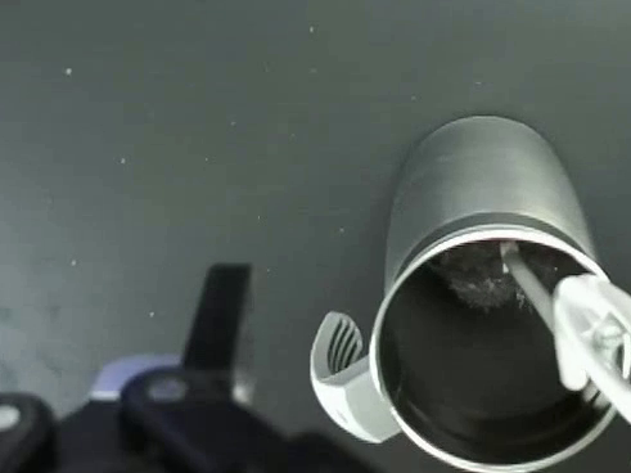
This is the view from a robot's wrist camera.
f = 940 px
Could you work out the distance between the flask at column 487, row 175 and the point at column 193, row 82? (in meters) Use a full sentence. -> The vector from the flask at column 487, row 175 to the point at column 193, row 82 has a length of 0.199 meters.
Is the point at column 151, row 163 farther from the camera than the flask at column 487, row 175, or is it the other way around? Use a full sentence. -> Checking the point at column 151, row 163 against the flask at column 487, row 175, the farther from the camera turns out to be the point at column 151, row 163.
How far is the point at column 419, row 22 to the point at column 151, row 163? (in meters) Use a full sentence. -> Going straight from the point at column 419, row 22 to the point at column 151, row 163 covers 0.176 meters.
